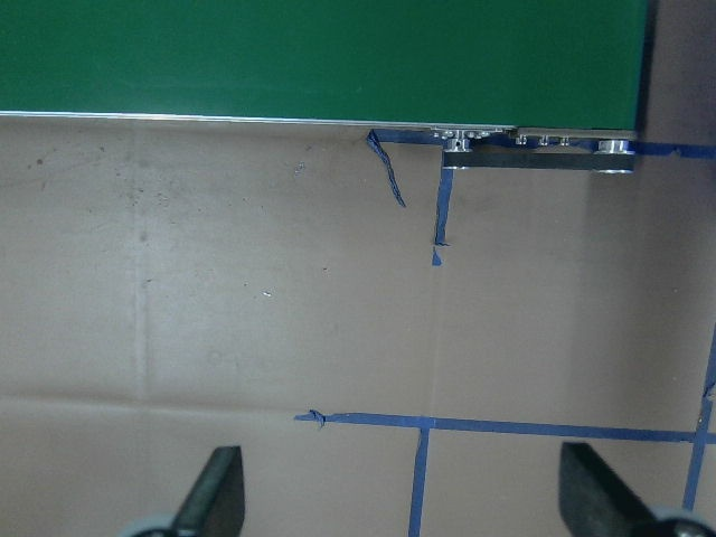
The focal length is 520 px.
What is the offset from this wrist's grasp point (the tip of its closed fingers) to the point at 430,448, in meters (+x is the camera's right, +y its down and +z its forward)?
(0.049, 0.100, 0.295)

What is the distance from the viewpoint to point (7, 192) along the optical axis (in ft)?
1.400

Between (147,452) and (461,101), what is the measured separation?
0.394m

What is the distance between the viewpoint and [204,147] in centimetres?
41.7

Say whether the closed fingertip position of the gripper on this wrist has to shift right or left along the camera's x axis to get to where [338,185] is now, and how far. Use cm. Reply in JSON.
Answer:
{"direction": "left", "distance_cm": 2.9}

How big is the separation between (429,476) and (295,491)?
0.392 ft

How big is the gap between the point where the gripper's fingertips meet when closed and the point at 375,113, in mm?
241

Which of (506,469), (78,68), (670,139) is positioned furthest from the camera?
(506,469)

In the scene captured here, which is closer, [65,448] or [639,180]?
[639,180]

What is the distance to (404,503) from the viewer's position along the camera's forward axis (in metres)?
0.464

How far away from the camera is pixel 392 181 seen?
0.418 meters

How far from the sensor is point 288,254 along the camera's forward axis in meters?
0.430

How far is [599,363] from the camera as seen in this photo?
1.442 feet

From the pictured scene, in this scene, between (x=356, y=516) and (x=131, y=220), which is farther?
(x=356, y=516)

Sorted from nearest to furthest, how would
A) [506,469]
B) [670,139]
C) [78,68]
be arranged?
[78,68] → [670,139] → [506,469]

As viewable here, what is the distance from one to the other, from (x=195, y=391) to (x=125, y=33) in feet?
0.932

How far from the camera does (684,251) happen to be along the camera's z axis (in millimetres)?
422

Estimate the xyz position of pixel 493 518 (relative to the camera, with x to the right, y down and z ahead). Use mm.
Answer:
(119, 224, 464)

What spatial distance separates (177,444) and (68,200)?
22.8 cm

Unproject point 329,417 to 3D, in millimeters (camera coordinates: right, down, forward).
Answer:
(-27, 130, 453)

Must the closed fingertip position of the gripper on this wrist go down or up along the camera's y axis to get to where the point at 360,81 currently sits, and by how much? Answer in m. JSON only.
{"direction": "up", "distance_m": 0.180}

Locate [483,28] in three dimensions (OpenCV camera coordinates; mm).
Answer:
(79, -154, 333)

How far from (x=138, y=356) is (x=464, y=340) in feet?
0.918

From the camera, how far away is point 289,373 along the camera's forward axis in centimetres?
44.7

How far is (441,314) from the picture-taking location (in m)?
0.436

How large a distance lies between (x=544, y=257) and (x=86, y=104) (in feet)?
1.169

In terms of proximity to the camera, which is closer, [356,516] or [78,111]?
[78,111]
